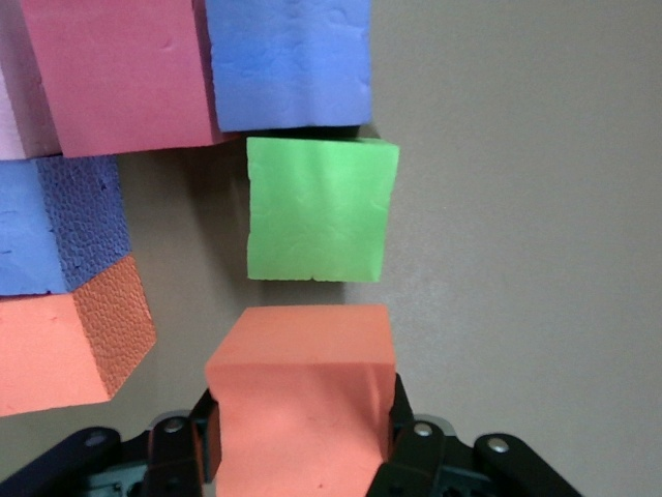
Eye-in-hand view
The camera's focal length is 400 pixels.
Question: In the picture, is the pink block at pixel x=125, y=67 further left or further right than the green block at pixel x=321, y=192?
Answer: Left

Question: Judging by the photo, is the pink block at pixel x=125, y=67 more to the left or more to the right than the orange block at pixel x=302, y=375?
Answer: Left

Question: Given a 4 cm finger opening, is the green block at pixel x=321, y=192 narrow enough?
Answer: Nope

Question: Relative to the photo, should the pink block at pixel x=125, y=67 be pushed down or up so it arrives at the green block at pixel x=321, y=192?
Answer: Down

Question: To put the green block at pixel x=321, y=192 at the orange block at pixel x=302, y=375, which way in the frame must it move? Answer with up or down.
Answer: Down

